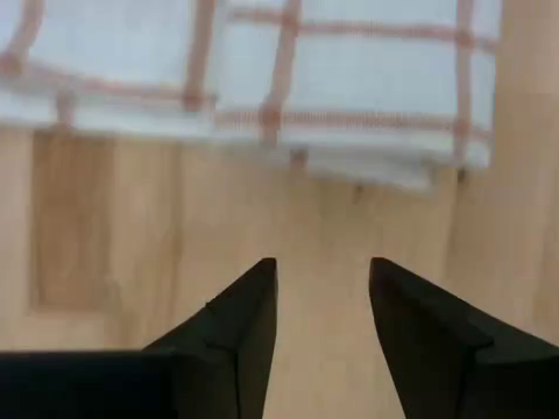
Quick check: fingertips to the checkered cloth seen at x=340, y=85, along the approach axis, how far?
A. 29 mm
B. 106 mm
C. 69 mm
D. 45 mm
C
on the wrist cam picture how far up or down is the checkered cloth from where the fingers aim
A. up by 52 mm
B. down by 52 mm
A
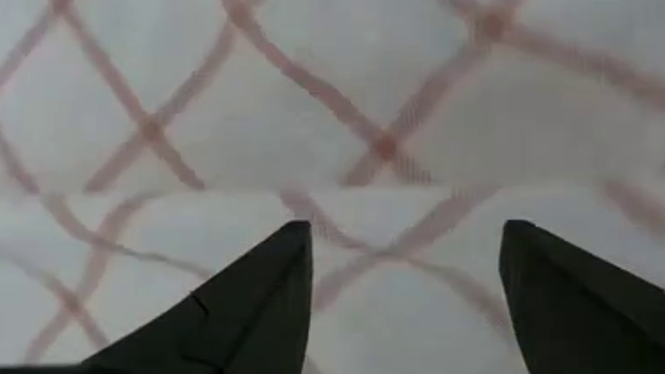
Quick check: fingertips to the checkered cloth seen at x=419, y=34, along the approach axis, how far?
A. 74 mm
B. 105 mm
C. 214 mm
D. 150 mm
A
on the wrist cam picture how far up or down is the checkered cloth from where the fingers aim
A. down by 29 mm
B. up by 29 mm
B
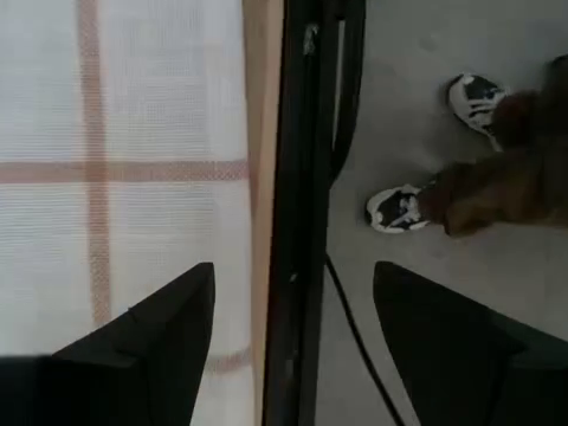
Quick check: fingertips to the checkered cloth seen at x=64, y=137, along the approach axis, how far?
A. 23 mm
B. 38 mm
A
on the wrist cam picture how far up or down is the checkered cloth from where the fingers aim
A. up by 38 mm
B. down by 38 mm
A
